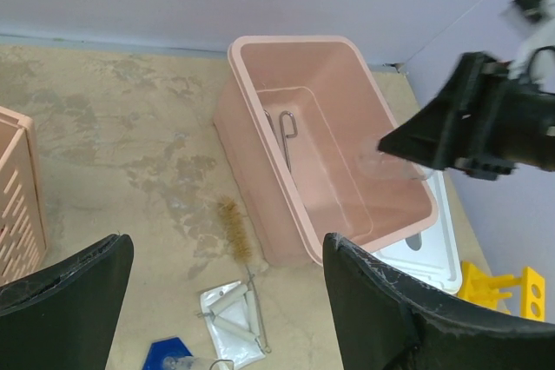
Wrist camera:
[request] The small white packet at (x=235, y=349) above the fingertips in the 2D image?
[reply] No.
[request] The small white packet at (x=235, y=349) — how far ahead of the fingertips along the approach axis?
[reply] 6.8 centimeters.
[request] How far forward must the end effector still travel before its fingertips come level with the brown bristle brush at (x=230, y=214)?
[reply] 23.0 centimeters.
